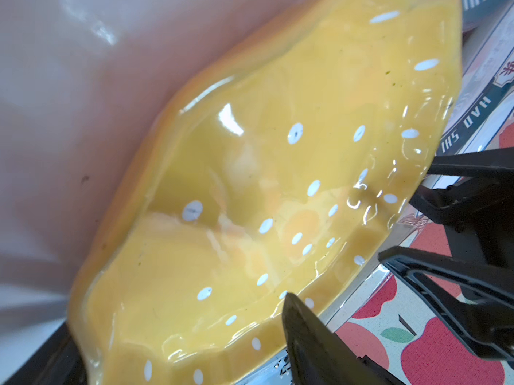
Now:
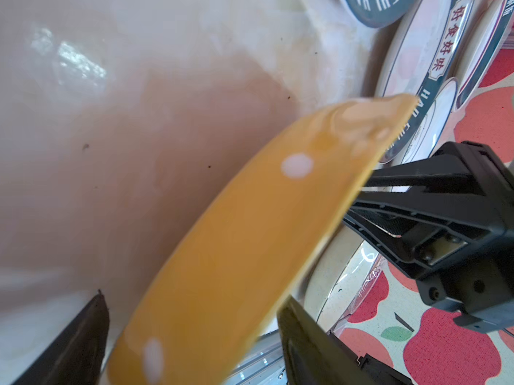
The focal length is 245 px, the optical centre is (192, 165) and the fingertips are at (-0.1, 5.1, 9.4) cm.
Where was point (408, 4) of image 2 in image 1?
[501, 1]
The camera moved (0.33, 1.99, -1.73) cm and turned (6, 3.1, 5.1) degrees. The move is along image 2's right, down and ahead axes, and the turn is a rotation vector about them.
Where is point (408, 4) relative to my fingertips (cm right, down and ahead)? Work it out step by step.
Match in image 1: (501, 1)
Lens distortion: small
With the camera's turn undone = (501, 1) rotated by (-6, -3.1, -5.1) degrees = (439, 22)
Parallax in x = 439 - 408 = 31 px
Pixels from centre = 439 - 192 = 247 px
Depth = (focal length * move right - pixels from centre * move ahead) / parallax = (245 * 0.33 - 247 * (-1.73)) / 31 = (80.85 - (-427.31)) / 31 = 508.16 / 31 = 16.4 cm
Right of the camera ~ 14.5 cm
Down from the camera ~ -10.1 cm
Offset = (right, down, depth) - fingertips = (14.5, -10.1, 16.4) - (-0.1, 5.1, 9.4) = (14.6, -15.2, 7.0) cm
Between the fingers? no
